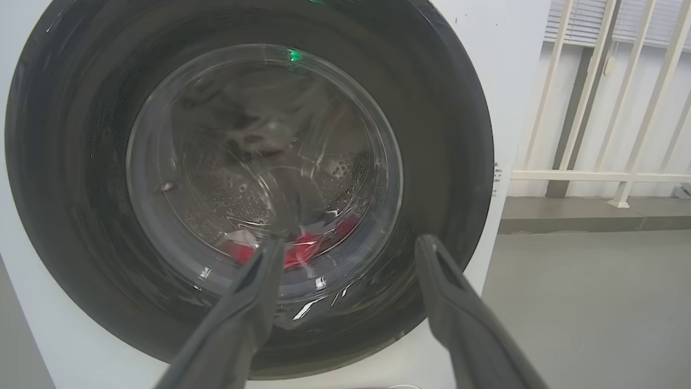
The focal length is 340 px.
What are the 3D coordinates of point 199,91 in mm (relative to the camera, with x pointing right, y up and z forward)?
(-152, 107, 351)

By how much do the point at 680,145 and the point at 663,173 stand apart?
0.15 meters

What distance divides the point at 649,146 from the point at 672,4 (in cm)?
56.1

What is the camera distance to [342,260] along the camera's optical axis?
0.46 m

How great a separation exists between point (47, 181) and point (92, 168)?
37mm

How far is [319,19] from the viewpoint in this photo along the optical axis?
301mm

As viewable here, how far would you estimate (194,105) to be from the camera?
36.1 centimetres

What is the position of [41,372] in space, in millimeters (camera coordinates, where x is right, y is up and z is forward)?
(-613, -359, 656)

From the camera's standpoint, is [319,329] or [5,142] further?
[319,329]

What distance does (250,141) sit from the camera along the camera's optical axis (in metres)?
0.41

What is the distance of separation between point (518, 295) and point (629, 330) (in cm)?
27.0

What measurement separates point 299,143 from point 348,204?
4.04 inches

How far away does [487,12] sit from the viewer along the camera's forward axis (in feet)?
1.12

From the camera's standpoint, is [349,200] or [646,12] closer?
[349,200]

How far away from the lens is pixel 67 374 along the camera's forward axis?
42.3cm

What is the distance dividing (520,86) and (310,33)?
0.24m

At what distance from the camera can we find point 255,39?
0.31 m

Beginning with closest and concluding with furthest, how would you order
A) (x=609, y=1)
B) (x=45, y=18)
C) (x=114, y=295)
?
(x=45, y=18) → (x=114, y=295) → (x=609, y=1)

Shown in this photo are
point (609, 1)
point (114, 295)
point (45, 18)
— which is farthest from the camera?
point (609, 1)

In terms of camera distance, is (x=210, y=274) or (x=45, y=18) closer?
(x=45, y=18)

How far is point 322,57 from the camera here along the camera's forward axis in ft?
1.06

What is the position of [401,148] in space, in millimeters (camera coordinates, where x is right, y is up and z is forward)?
(62, 48, 365)

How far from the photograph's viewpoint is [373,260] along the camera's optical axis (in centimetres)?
42.8
